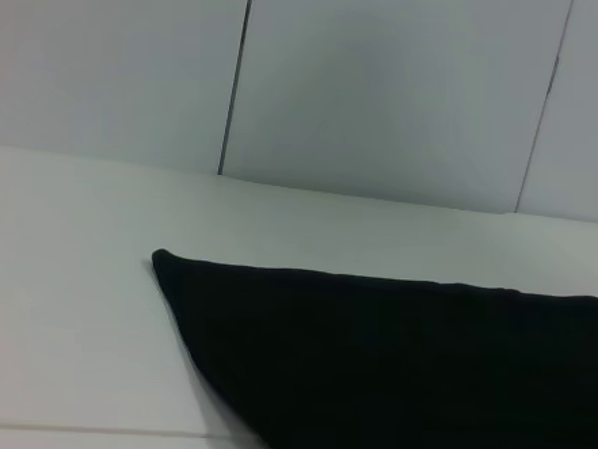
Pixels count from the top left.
Report the depth value at the shirt seen at column 425, row 387. In cm, please. Round it. Leave out the unit.

48

For the spot at pixel column 568, row 376 and the spot at pixel column 95, row 22, whose distance to the camera is larger?

spot at pixel column 95, row 22

Can you measure the shirt seen at column 425, row 387 to the spot at pixel column 289, row 49? In cm, please. Round it. Leave out the unit.

54

